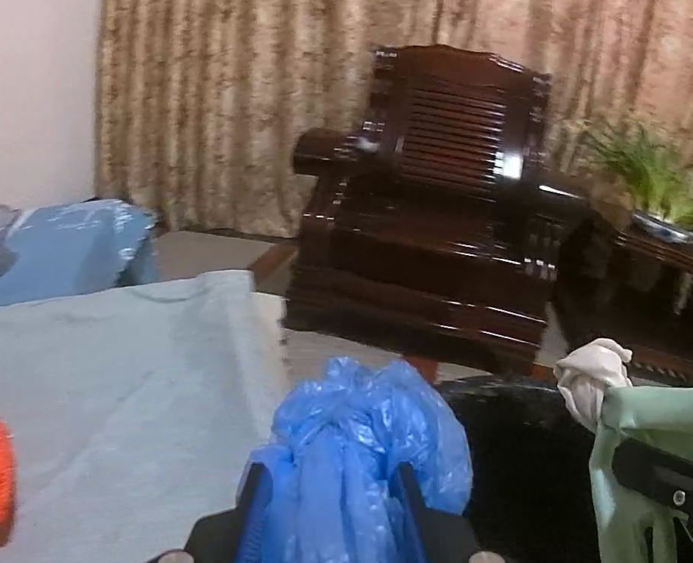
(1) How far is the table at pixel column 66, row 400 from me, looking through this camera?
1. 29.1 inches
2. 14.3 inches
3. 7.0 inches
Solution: 2
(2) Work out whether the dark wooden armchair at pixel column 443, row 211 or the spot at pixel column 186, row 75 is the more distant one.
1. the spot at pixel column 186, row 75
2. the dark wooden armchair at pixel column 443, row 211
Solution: 1
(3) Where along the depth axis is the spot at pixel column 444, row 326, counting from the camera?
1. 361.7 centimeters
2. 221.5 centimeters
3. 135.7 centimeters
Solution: 3
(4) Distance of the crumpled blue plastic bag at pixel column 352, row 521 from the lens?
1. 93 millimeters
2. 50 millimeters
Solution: 1
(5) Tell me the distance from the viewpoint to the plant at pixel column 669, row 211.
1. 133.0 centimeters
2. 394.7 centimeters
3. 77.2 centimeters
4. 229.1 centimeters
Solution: 1
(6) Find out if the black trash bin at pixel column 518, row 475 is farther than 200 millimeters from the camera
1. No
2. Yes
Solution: 2
